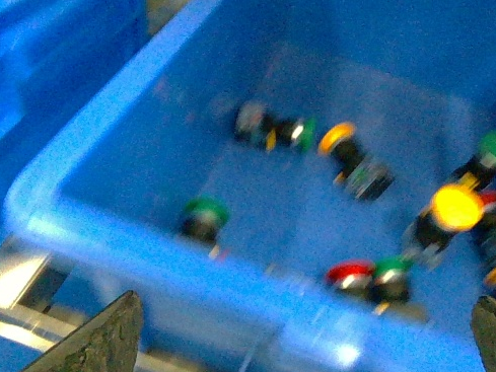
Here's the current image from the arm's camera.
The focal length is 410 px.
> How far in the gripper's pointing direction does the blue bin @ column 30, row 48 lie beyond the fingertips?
Approximately 20 cm.
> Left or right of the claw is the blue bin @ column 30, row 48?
I'm going with left.
